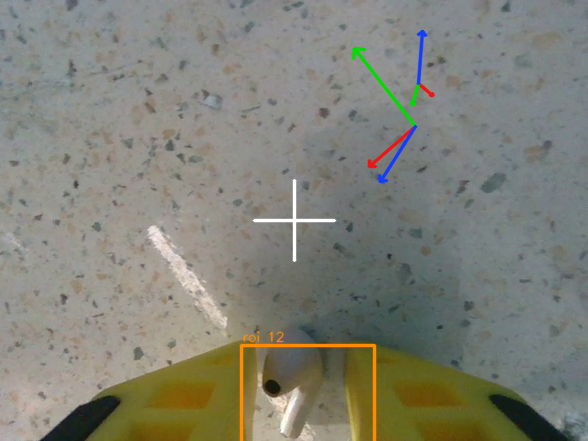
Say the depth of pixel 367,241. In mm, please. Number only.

87

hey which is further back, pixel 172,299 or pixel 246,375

pixel 172,299

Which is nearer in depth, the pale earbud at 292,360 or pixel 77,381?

pale earbud at 292,360

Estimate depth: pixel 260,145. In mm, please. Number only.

88

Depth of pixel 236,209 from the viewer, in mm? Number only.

92

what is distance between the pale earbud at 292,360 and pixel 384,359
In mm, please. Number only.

22

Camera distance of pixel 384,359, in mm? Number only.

79

